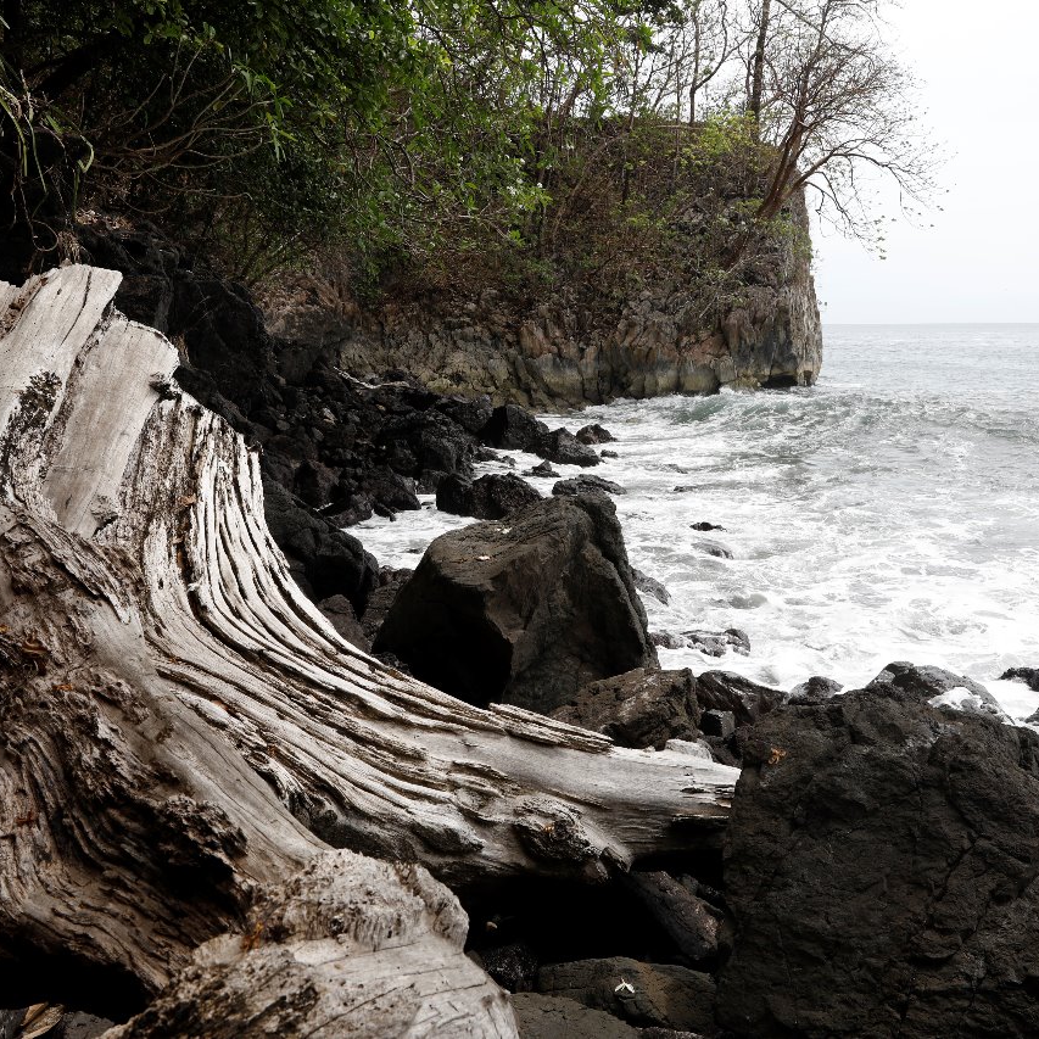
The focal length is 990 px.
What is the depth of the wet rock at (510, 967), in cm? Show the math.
Edge pixels: (476, 959), (537, 959)
Physical span ≈ 16.2 cm
Apparent span = 537 − 476 = 61 px
Distance from the camera = focal length × physical span / apparent span = 990 × 16.2 / 61 = 262.9 cm
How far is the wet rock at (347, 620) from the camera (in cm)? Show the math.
Edge pixels: (326, 598), (370, 651)
Physical span ≈ 35.5 cm
Apparent span = √((370 − 326)² + (651 − 598)²) = 69 px
Distance from the camera = focal length × physical span / apparent span = 990 × 35.5 / 69 = 509.3 cm
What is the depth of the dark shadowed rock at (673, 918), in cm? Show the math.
Edge pixels: (635, 871), (710, 961)
Physical span ≈ 32.8 cm
Apparent span = √((710 − 635)² + (961 − 871)²) = 117 px
Distance from the camera = focal length × physical span / apparent span = 990 × 32.8 / 117 = 277.5 cm
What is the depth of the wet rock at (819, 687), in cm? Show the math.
Edge pixels: (788, 695), (842, 683)
Physical span ≈ 29.7 cm
Apparent span = √((842 − 788)² + (695 − 683)²) = 55 px
Distance from the camera = focal length × physical span / apparent span = 990 × 29.7 / 55 = 534.6 cm
